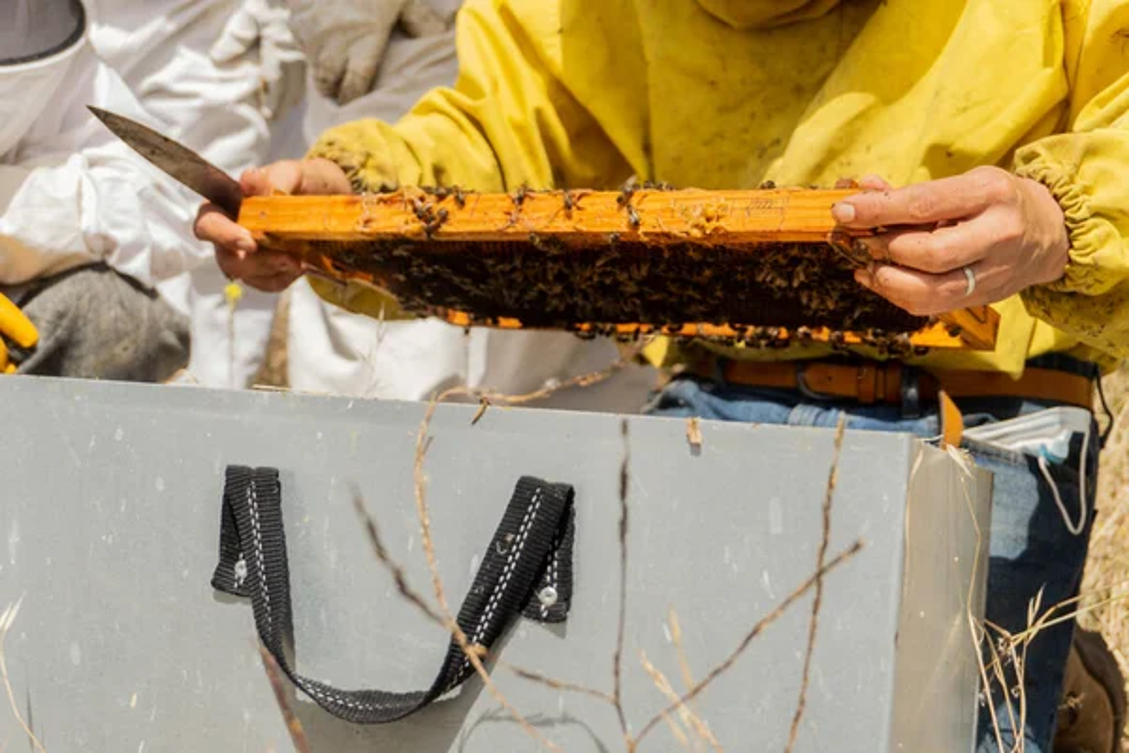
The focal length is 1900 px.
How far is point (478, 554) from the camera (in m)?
1.007
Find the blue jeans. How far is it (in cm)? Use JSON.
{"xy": [1013, 520], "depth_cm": 132.2}
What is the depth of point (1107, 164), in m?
1.112
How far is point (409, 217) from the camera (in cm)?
120.3
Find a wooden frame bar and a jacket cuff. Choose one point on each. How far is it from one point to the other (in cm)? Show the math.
Wooden frame bar: pixel (584, 228), depth ≈ 115.5 cm
Jacket cuff: pixel (1075, 223), depth ≈ 111.0 cm
Offset in the image plane ≈ 28.7 cm
Depth offset = 115.5 - 111.0 = 4.5 cm
Total distance = sqrt(offset in the image plane^2 + depth offset^2) = sqrt(28.7^2 + 4.5^2) = 29.1 cm
